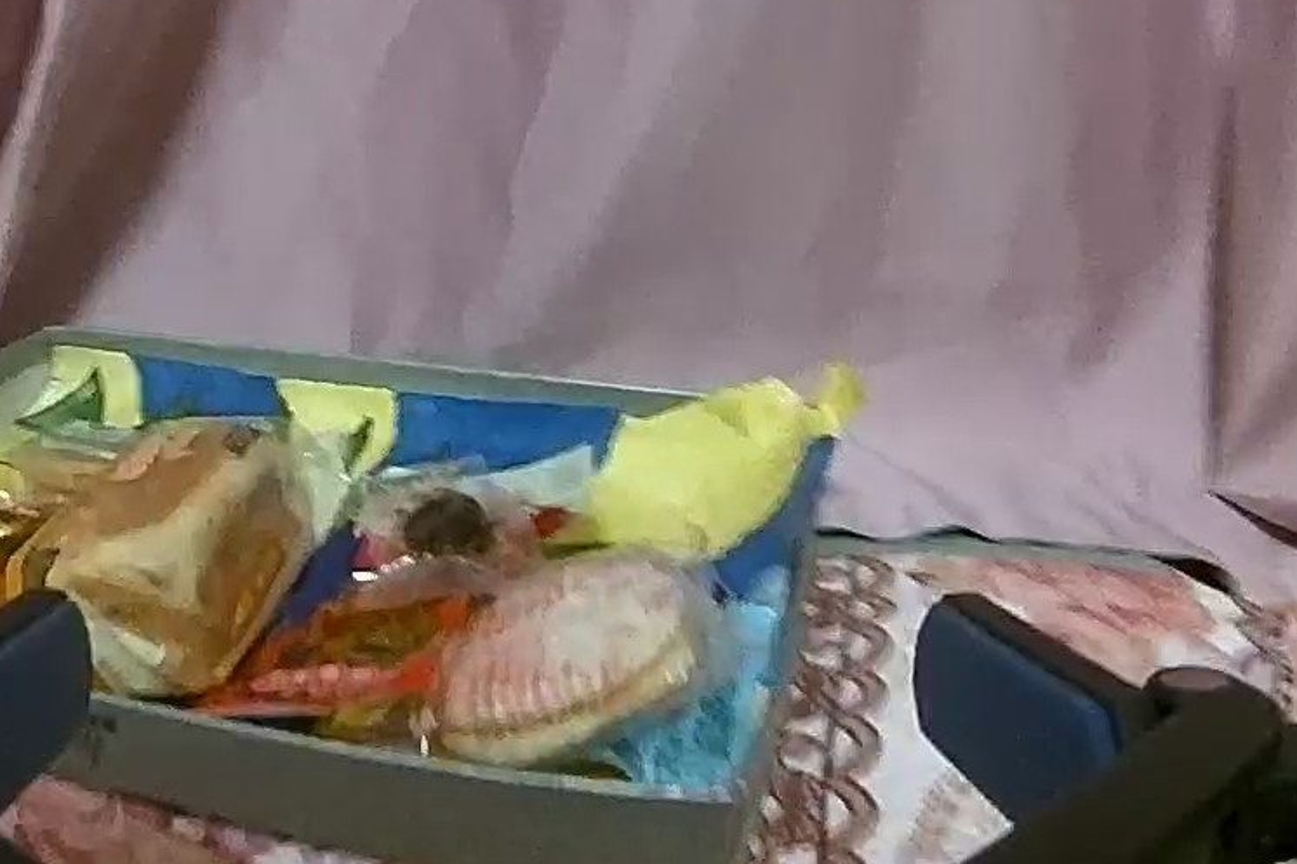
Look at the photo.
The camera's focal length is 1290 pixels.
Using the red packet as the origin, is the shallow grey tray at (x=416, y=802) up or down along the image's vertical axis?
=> down
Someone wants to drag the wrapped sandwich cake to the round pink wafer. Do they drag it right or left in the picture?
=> right
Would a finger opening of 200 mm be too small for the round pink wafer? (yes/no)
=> no
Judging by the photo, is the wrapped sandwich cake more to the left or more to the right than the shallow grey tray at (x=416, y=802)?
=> left
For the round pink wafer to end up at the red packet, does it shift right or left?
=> left
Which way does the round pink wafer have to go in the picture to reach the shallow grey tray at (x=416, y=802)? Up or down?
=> down
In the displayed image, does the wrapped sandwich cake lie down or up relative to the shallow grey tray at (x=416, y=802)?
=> up
